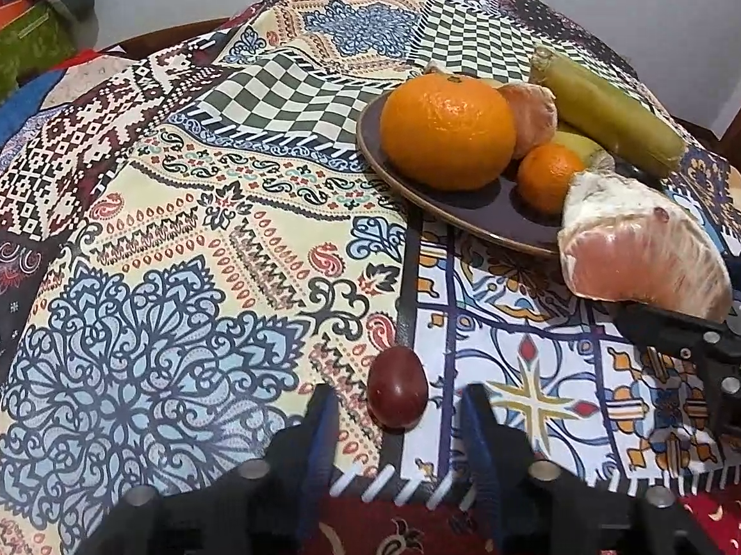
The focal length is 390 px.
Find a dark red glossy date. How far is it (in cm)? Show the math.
Pixel: (398, 388)
Edge pixels: (397, 344), (397, 434)
Apparent size = 434 − 344 = 90 px
Real size ≈ 2.9 cm
Depth = focal length × real size / apparent size = 390 × 2.9 / 90 = 12.6 cm
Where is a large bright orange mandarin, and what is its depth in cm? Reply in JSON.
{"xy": [447, 130], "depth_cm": 15.5}
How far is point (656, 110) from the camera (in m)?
0.338
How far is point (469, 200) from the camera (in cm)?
18.7
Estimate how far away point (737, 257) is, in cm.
14.9
